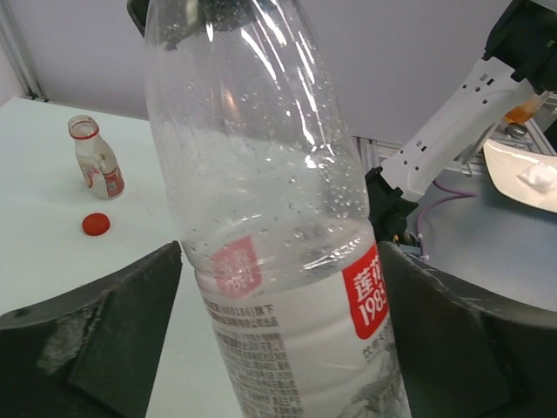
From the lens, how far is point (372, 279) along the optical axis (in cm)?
10.4

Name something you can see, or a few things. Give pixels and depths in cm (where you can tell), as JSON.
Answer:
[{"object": "red cap", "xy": [96, 224], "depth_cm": 54.5}, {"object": "red neck ring", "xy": [85, 135]}]

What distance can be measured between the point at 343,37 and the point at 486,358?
691 millimetres

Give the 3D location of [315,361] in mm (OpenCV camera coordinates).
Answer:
(10, 45, 100)

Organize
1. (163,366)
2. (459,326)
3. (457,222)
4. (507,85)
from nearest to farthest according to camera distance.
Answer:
(459,326)
(507,85)
(163,366)
(457,222)

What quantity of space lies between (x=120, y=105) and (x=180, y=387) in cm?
66.9

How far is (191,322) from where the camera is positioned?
1.556 ft

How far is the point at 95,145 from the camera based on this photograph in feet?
1.693

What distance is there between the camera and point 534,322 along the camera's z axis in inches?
2.52

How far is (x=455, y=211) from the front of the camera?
0.695m

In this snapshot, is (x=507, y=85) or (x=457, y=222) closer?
(x=507, y=85)

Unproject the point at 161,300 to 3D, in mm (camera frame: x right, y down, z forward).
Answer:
(-45, 33, 128)

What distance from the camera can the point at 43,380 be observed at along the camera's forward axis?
2.57 inches

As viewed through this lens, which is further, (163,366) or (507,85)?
(163,366)

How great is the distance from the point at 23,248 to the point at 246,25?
579 mm

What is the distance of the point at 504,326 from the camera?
0.213 feet

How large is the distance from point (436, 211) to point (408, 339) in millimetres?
637

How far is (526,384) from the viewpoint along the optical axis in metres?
0.061
